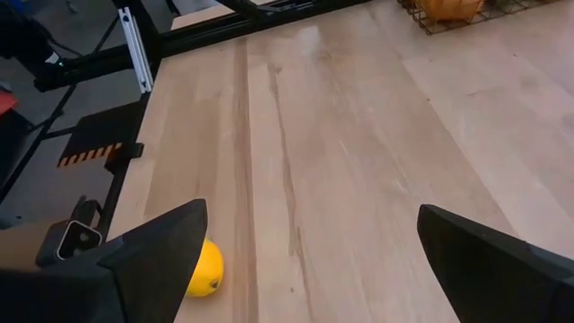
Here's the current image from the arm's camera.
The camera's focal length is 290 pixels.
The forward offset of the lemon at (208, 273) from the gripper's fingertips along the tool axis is 10.6 centimeters.
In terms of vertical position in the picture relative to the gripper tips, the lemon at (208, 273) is further down.
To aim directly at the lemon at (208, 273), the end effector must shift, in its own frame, down.
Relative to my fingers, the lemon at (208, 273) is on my left.
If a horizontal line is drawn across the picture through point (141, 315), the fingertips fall above it.
